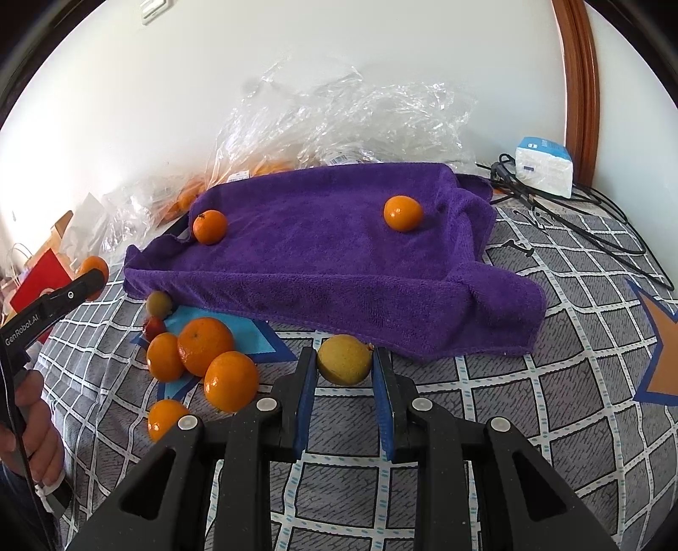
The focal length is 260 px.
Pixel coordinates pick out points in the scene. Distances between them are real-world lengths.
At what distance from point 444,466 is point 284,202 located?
12.85 inches

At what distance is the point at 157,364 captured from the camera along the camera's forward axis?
0.455 ft

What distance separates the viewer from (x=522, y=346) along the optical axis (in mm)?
123

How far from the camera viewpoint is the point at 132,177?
46.6cm

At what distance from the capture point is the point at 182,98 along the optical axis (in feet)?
1.134

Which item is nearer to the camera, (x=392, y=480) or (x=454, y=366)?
(x=392, y=480)

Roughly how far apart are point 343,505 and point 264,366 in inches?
3.79

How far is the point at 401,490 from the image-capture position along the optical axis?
90 mm

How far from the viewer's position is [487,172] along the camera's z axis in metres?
0.322

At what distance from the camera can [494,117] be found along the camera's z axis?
13.11 inches

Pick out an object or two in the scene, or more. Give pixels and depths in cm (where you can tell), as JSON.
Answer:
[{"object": "greenish fruit", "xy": [159, 303], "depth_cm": 19.4}, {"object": "small red fruit", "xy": [154, 327], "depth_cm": 17.5}, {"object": "white-and-blue box", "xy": [545, 166], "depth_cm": 24.2}, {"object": "blue star mat", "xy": [237, 335]}, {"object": "grid-patterned worktop", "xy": [530, 394], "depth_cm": 10.5}, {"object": "small yellow-green fruit", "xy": [344, 359], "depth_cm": 10.8}]

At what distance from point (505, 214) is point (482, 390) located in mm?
188

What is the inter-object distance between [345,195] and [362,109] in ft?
0.519

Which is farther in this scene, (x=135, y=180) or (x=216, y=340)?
(x=135, y=180)

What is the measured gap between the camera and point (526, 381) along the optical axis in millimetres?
111

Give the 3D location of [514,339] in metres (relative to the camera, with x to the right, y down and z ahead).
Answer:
(0.097, 0.029, 0.124)

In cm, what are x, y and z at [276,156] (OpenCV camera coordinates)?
(-11.1, -21.6, 37.7)

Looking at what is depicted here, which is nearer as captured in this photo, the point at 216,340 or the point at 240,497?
the point at 240,497
